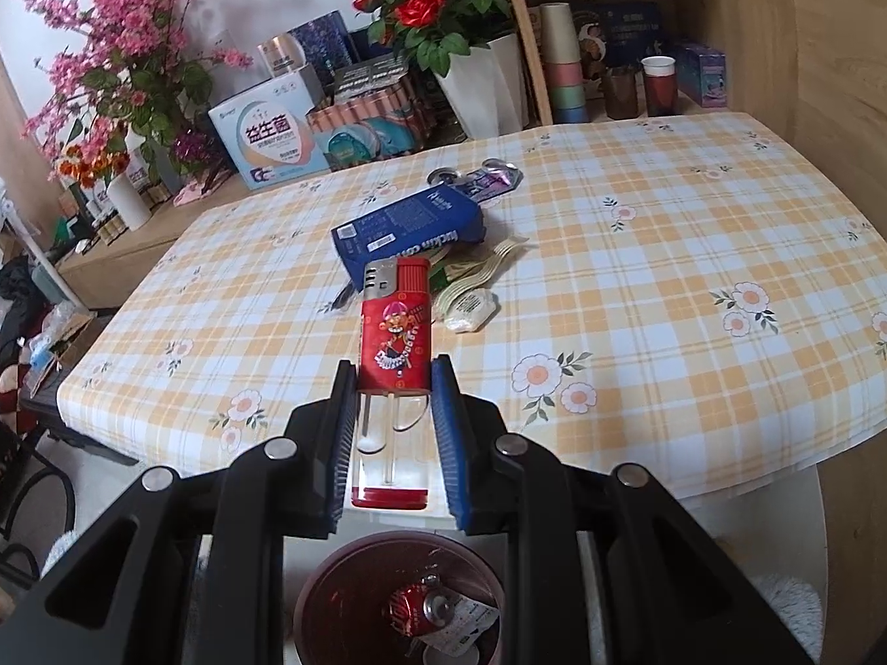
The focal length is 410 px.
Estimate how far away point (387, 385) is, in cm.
11.9
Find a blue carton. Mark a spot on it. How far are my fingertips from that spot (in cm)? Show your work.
Where the fingertips would meet: pixel (396, 384), depth ~ 12.9 cm
Blue carton: pixel (433, 218), depth ~ 40.9 cm
Ahead = object depth - fingertip depth = 40.9 - 12.9 = 28.0 cm
Right of the fingertips ~ 4.0 cm
Down from the fingertips ~ -9.2 cm
Distance = sqrt(ahead**2 + right**2 + down**2) = sqrt(28.0**2 + 4.0**2 + (-9.2)**2) = 29.7 cm
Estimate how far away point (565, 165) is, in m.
0.51
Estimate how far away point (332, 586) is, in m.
0.41
